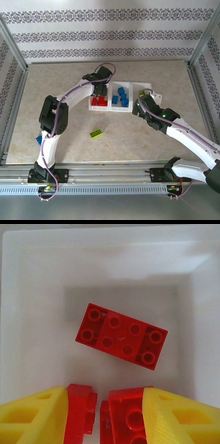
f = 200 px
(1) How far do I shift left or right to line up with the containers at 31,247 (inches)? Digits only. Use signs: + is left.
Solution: 1.5
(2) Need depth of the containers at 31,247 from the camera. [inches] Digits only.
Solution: 3.9
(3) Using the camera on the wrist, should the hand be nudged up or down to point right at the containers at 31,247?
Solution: up
